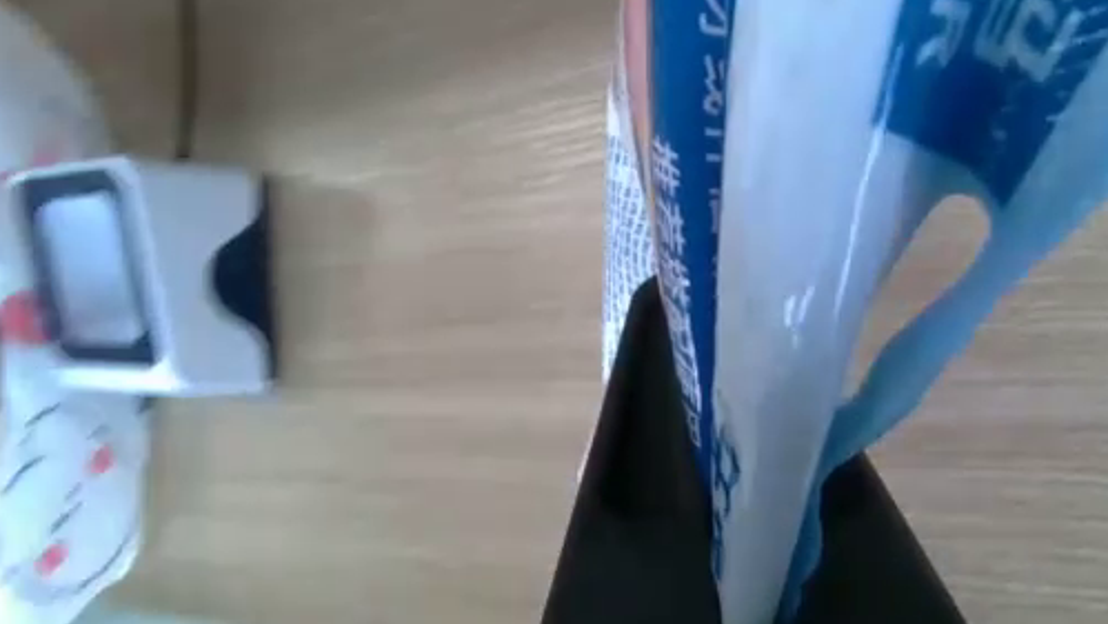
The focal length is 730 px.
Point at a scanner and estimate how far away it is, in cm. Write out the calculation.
Pixel: (138, 276)
Edge pixels: (136, 159), (148, 394)
Size in the image = √((148 − 136)² + (394 − 159)²) = 235 px
True size ≈ 10.6 cm
Distance from the camera = focal length × true size ÷ size in the image = 730 × 10.6 ÷ 235 = 32.9 cm
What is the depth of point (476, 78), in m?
0.322
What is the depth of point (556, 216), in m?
0.307
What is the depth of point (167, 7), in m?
0.406
